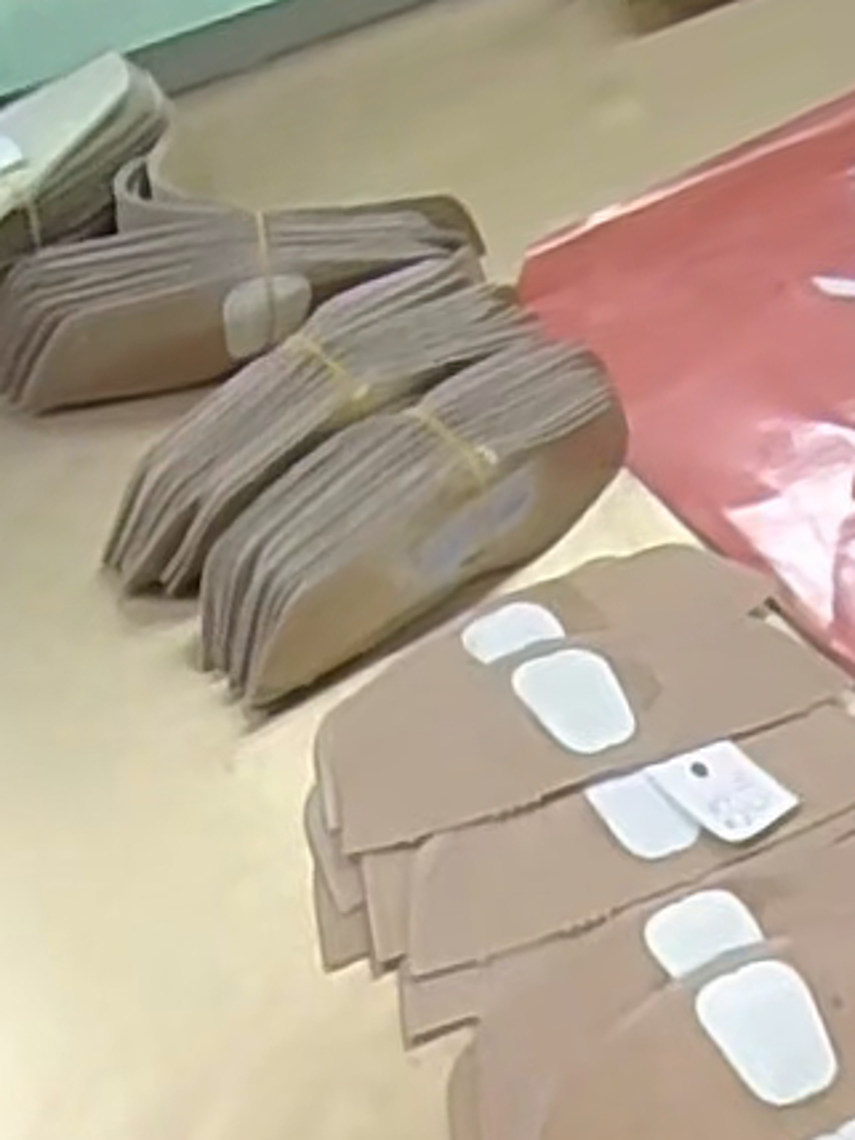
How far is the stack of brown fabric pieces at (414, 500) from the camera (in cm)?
55.1
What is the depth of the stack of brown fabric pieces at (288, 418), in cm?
57.0
